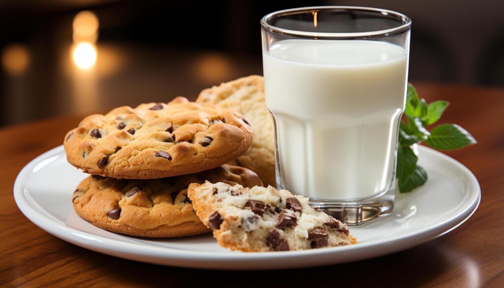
how long is the broken cookie piece @ (265, 218) actually, not in the image
I need it in centimetres. No need to be exact.
8

how long is the chocolate chip cookie @ (150, 203) actually, not in the image
I need it in centimetres. No need to be exact.
9

how long is the drinking glass @ (337, 104) actually, not in the image
I need it in centimetres. No need to be exact.
11

how far the green mint sprig @ (422, 135) from the broken cookie piece @ (265, 218)
I need it in centimetres. No need to be exact.
14

